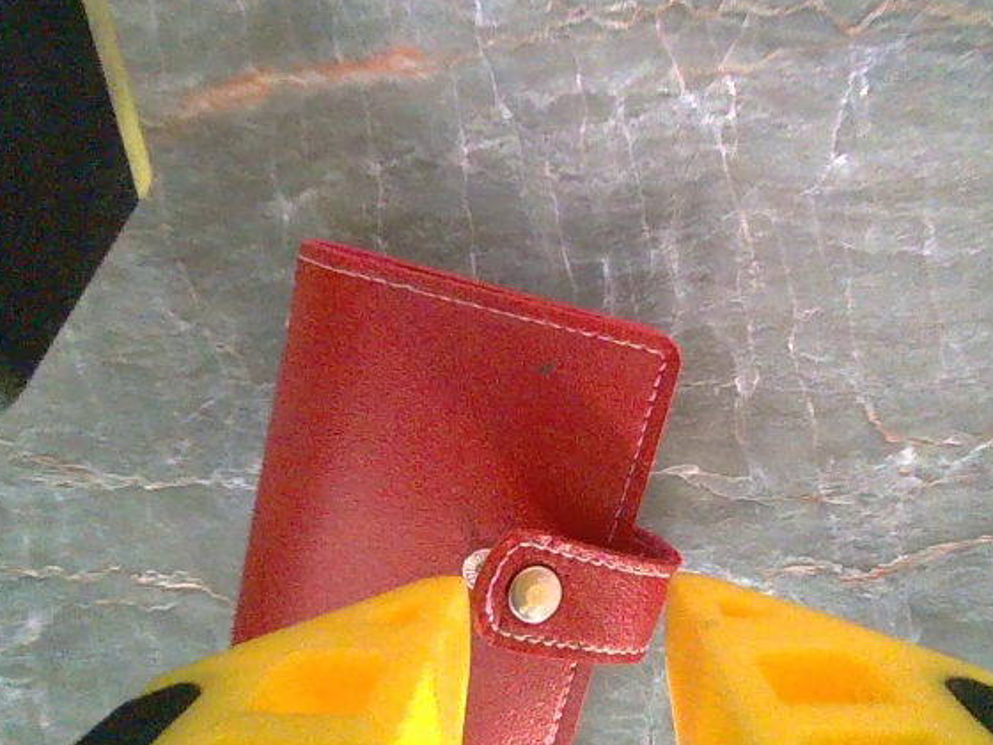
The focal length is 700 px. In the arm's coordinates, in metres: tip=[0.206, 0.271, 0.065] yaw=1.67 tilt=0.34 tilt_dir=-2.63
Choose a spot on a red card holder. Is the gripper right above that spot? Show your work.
Red card holder: pixel (456, 417)
Going straight down, the gripper lands at: (593, 508)
Offset right in the image ≈ -0.024 m
Offset up in the image ≈ 0.018 m
Image right, in the arm's axes = (cos(yaw), sin(yaw)) = (cos(1.67), sin(1.67)) = (-0.099, 0.995)
Image up, in the arm's axes = (-sin(yaw), cos(yaw)) = (-0.995, -0.099)
Move = offset right × image right + offset up × image up = -0.024 × (-0.099, 0.995) + 0.018 × (-0.995, -0.099) = (-0.016, -0.026) m
Goal = tip + move = (0.206, 0.271) + (-0.016, -0.026) = (0.190, 0.245) m
Distance to move = √((-0.016)² + (-0.026)²) = 0.031 m
Lined up (within 0.02 m)? 0.031 ≥ 0.02, so no
